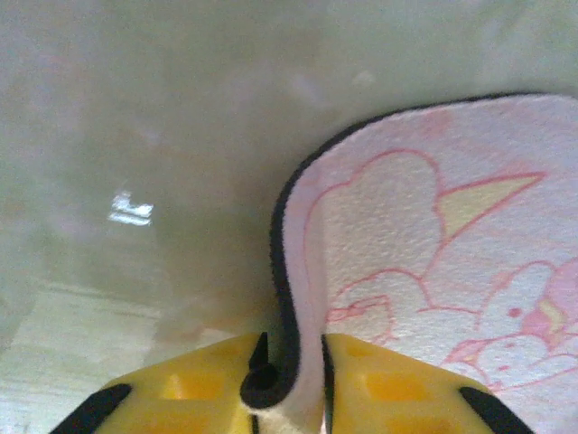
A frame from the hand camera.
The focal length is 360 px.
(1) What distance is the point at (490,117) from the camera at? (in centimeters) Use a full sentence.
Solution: The distance from the camera to the point at (490,117) comes out to 7.2 cm.
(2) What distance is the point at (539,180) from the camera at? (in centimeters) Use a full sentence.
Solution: The distance from the camera to the point at (539,180) comes out to 8.1 cm.
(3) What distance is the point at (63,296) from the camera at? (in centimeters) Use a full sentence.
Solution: The distance from the camera to the point at (63,296) comes out to 8.1 cm.
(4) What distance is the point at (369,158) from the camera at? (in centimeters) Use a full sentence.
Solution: The distance from the camera to the point at (369,158) comes out to 7.3 cm.
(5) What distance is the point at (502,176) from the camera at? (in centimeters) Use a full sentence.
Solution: The distance from the camera to the point at (502,176) comes out to 7.9 cm.
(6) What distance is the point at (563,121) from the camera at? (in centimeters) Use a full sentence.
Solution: The distance from the camera to the point at (563,121) comes out to 7.4 cm.
